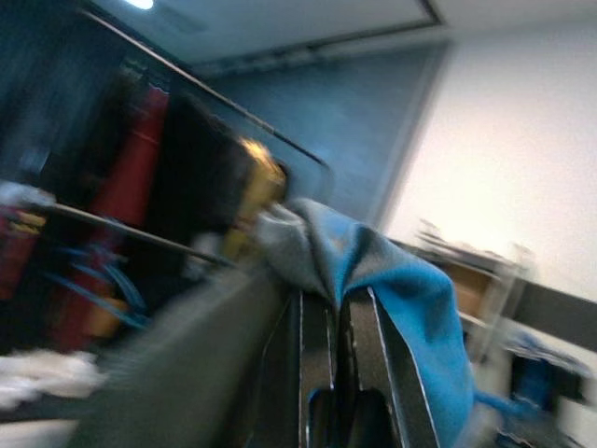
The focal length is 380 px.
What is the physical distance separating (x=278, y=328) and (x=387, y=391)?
25 millimetres

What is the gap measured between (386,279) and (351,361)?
0.097ft

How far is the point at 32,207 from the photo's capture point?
73.3 cm

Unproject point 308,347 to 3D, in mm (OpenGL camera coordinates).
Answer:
(2, -24, -73)

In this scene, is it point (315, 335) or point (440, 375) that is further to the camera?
point (440, 375)

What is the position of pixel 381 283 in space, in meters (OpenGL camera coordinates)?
(0.021, -0.016, -0.096)

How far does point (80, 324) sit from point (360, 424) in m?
0.959

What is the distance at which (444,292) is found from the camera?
0.377 ft

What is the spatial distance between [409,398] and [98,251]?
2.930 ft

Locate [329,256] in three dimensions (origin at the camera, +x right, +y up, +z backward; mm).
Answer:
(7, -8, -92)

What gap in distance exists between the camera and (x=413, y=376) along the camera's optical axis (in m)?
0.069

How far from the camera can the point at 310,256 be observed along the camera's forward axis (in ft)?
0.308

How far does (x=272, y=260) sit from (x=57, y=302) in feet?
3.065

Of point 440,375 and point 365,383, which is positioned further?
point 440,375

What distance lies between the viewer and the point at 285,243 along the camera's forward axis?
0.099m

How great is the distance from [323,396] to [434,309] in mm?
58

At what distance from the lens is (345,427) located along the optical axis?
0.071m

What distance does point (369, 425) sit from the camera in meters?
0.067

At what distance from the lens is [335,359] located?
73 millimetres

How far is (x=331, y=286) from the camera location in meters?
0.086
